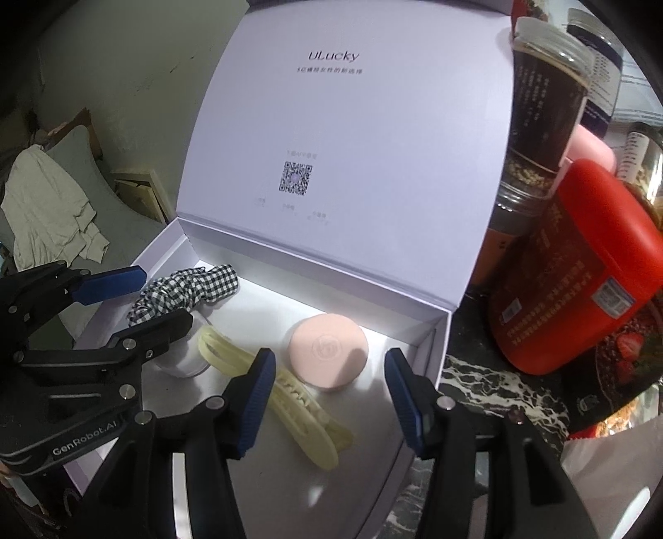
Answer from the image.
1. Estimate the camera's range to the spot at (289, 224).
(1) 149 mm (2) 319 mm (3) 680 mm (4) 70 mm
(1)
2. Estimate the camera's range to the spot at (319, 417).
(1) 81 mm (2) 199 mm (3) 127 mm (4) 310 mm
(3)
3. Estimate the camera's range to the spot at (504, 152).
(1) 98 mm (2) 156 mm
(1)
